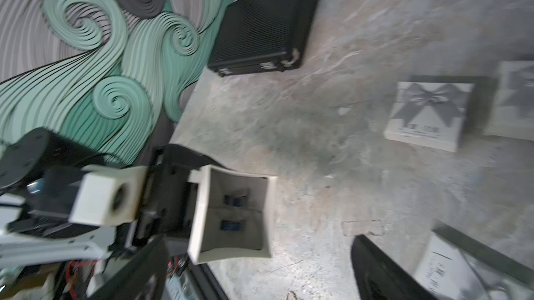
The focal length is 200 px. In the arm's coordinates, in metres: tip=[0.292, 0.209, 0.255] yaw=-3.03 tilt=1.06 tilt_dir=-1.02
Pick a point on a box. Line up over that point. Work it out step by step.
Box: at (232, 213)
Where the gripper would land: (366, 239)
Offset right in the picture ≈ -0.074 m
Offset up in the picture ≈ 0.022 m
Picture right, in the arm's axes = (cos(yaw), sin(yaw)) = (cos(-3.03), sin(-3.03)) = (-0.994, -0.111)
Picture up, in the arm's axes = (-sin(yaw), cos(yaw)) = (0.111, -0.994)
Move = offset right × picture right + offset up × picture up = -0.074 × (-0.994, -0.111) + 0.022 × (0.111, -0.994) = (0.076, -0.014) m
New position = tip + move = (0.292, 0.209) + (0.076, -0.014) = (0.368, 0.195) m
Length of the move = √(0.076² + (-0.014)²) = 0.077 m
Lined up before the move (within 0.02 m)? 0.077 ≥ 0.02, so no
